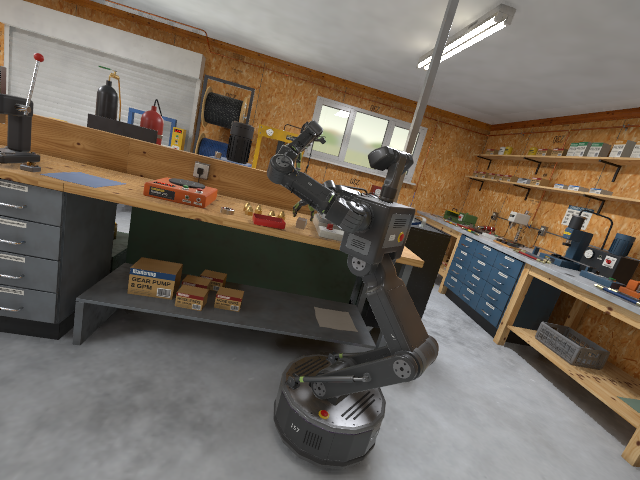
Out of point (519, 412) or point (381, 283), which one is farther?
point (519, 412)

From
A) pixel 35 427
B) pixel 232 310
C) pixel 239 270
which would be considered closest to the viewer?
pixel 35 427

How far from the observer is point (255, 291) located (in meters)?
2.284

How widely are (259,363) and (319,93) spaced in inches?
159.81

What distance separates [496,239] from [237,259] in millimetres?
2861

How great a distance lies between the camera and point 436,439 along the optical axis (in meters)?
1.747

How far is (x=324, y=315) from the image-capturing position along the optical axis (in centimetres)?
219.3

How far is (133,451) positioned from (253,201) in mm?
1457

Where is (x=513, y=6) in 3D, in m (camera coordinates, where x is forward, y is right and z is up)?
(2.025, 1.207, 1.457)

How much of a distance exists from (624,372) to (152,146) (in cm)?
401.7

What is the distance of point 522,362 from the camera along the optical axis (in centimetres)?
290.7

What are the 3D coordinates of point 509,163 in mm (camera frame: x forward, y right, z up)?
(4639, 2709, 1093)

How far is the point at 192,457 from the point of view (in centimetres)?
131.6

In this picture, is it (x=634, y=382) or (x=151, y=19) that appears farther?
(x=151, y=19)

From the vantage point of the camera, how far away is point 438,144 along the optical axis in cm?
519.2

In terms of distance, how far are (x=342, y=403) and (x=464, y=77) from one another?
3.459 metres

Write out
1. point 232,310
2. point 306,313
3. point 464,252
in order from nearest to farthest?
point 232,310 → point 306,313 → point 464,252

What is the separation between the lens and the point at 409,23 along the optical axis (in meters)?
2.584

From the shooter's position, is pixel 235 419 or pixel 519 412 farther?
pixel 519 412

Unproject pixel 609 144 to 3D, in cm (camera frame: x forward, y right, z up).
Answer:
(328.1, 292.7, 96.5)

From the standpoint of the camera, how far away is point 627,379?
8.463ft

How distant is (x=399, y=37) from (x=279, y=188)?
188.1 centimetres

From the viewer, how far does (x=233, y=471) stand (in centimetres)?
130.3
